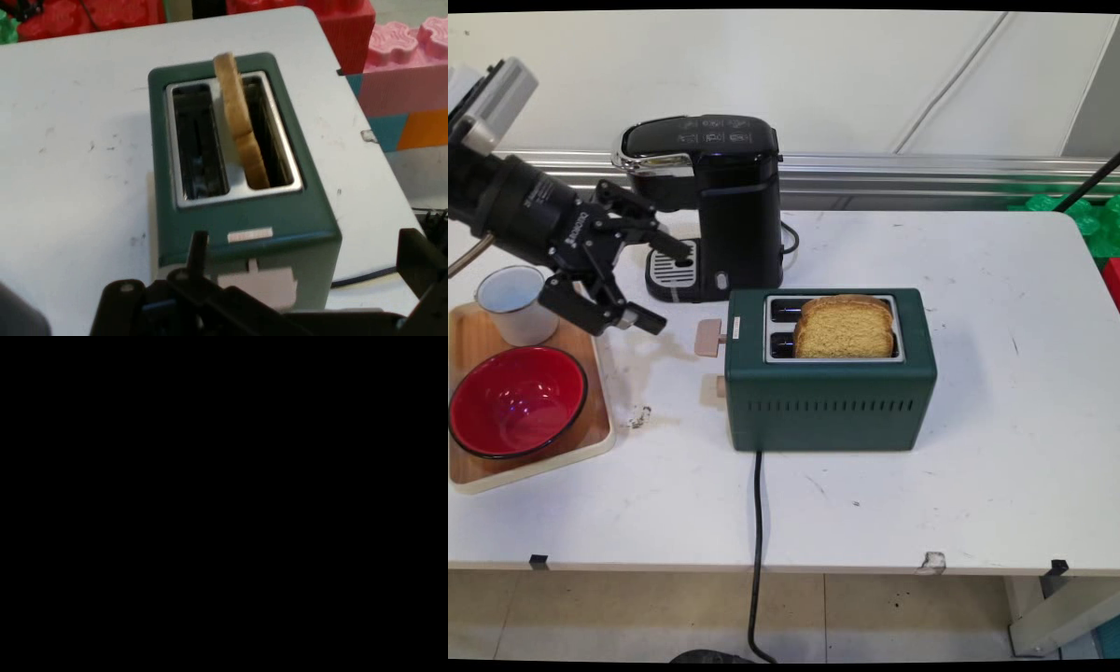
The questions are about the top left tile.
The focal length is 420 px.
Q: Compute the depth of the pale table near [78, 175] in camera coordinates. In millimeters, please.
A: Its depth is about 546 millimeters.
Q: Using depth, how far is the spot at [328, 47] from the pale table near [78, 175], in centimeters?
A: They're about 42.5 centimeters apart.
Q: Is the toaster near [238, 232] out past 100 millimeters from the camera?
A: yes
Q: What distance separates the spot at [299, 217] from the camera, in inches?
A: Its depth is about 11.5 inches.
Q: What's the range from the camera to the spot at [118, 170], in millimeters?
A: Looks like 547 millimeters.
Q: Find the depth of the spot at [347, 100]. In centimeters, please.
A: About 59.6 centimeters from the camera.
